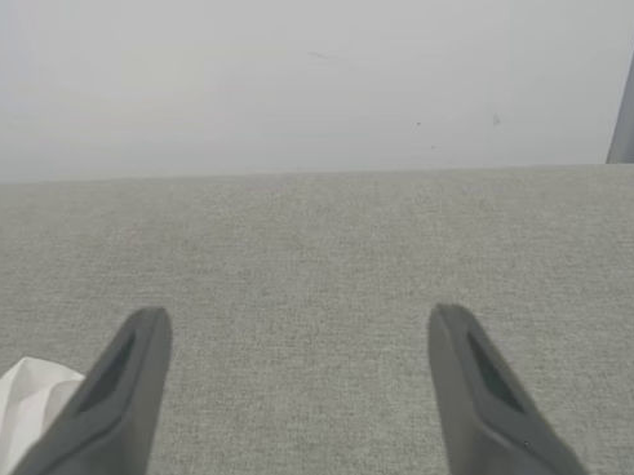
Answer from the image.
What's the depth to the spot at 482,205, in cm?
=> 36.6cm
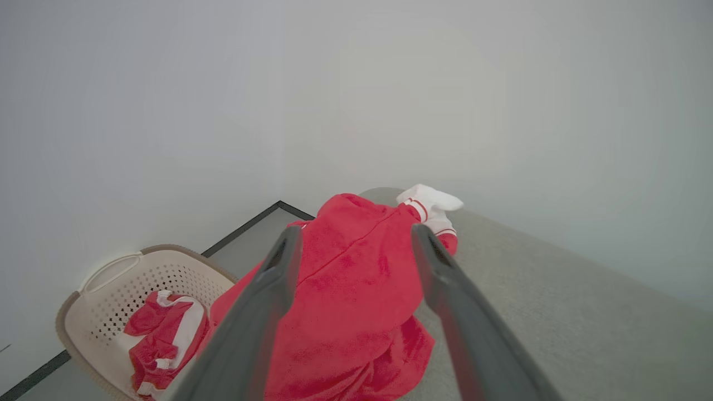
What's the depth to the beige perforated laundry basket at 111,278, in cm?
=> 45.9cm
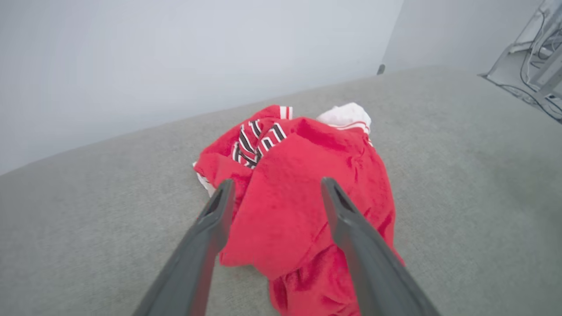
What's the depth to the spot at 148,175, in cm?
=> 27.7cm
